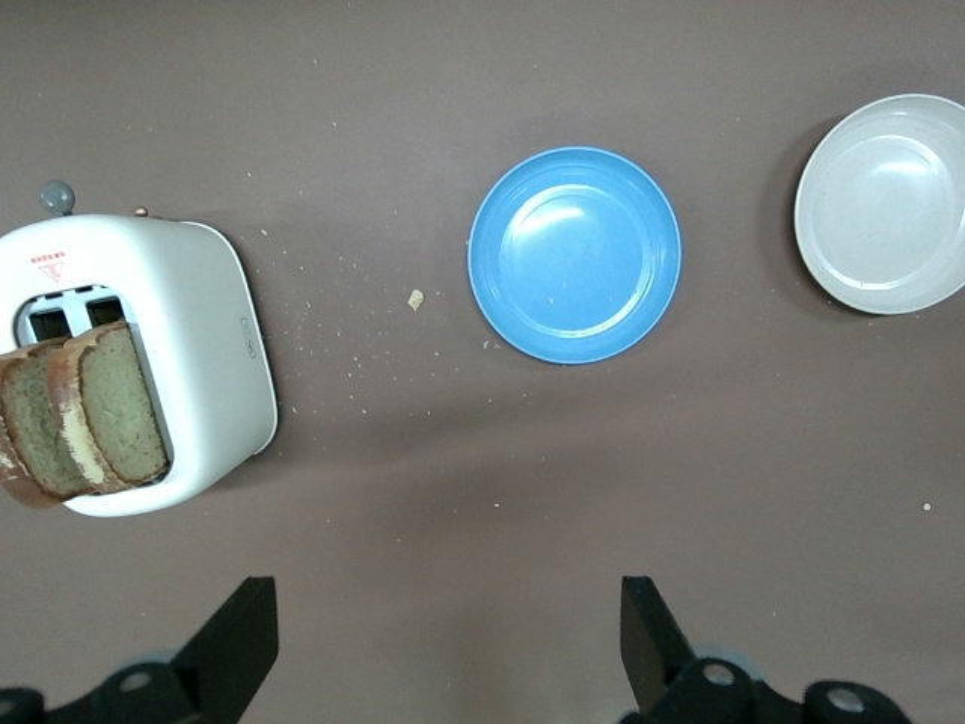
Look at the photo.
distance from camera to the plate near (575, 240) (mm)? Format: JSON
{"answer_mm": 553}
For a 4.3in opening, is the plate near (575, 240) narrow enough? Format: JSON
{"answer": false}
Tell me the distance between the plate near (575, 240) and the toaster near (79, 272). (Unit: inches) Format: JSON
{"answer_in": 15.8}
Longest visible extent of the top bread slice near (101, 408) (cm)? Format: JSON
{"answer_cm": 10.3}
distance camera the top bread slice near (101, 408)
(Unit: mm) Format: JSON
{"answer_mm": 367}
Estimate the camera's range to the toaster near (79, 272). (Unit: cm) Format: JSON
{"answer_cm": 40.5}
